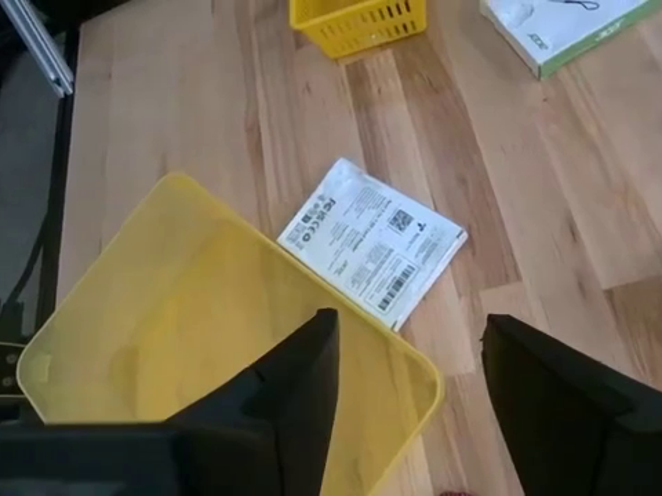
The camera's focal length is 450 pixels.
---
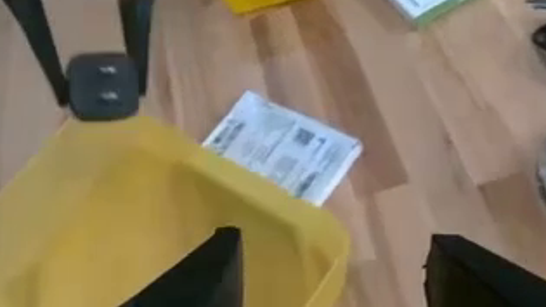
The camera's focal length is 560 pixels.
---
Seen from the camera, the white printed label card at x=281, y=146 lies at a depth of 46.4 centimeters.
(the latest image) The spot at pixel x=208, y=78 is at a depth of 54.5 centimeters.
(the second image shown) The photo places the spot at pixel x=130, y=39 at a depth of 28.2 centimeters.
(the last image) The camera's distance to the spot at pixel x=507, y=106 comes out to 45.2 centimeters.
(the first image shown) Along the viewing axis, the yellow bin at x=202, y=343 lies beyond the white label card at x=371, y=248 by 4.9 centimeters.
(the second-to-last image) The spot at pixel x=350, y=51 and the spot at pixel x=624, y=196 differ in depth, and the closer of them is the spot at pixel x=624, y=196.
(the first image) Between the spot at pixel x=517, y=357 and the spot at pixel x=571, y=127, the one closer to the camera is the spot at pixel x=517, y=357.
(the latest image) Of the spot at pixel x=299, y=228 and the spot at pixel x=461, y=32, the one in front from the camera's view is the spot at pixel x=299, y=228.
